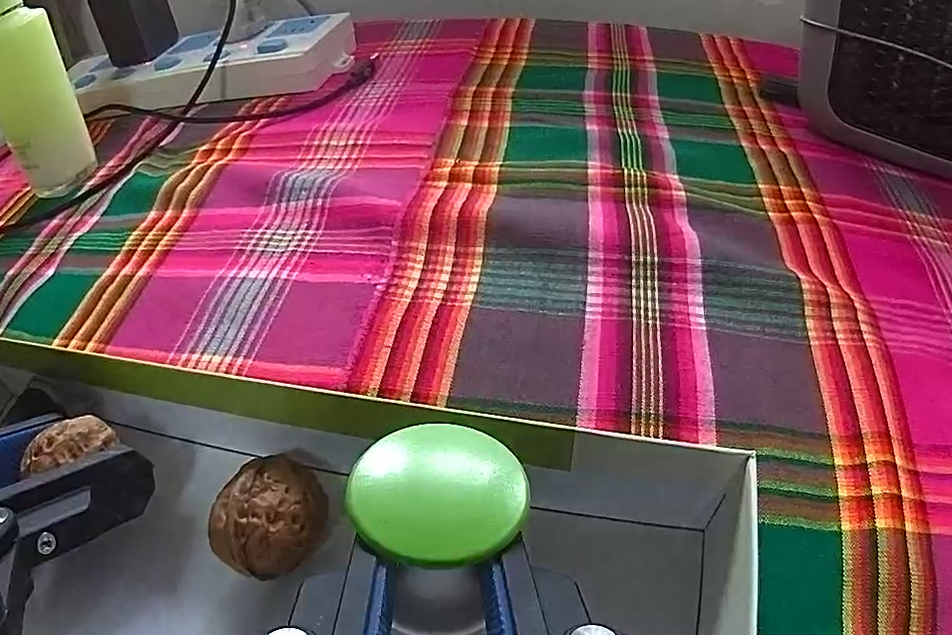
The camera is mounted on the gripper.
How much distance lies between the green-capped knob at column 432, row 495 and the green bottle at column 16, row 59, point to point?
31.4 cm
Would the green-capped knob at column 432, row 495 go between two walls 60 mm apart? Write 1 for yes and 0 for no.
1
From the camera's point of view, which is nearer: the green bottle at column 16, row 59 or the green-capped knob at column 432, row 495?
The green-capped knob
